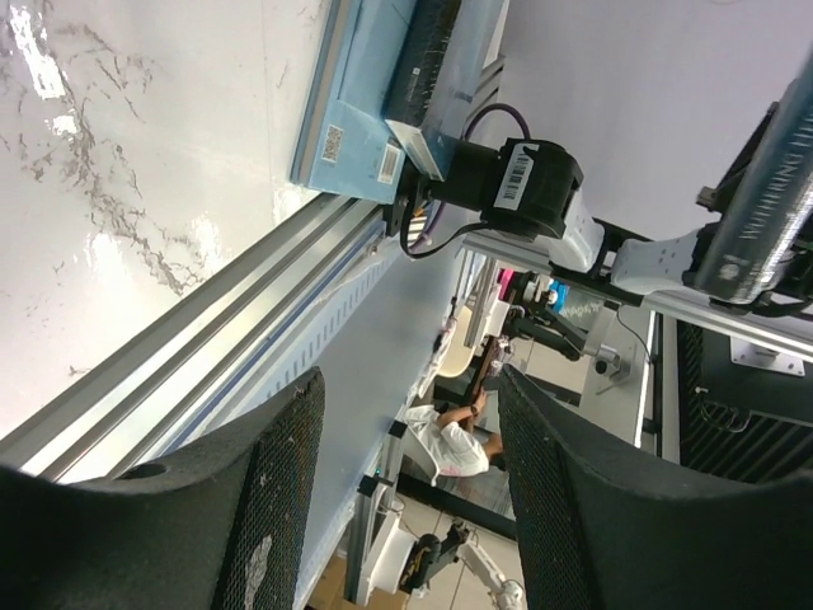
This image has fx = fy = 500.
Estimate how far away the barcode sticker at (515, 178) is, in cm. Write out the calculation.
Actual size ~ 6.0 cm
Edges: (505, 208), (528, 143)
Size in the image = sqrt((528 - 505)**2 + (208 - 143)**2) = 69 px
Distance from the camera = focal length * actual size / size in the image = 500 * 6.0 / 69 = 43.5 cm
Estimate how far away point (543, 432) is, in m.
0.092
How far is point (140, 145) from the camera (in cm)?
17.2
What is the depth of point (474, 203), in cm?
47.5
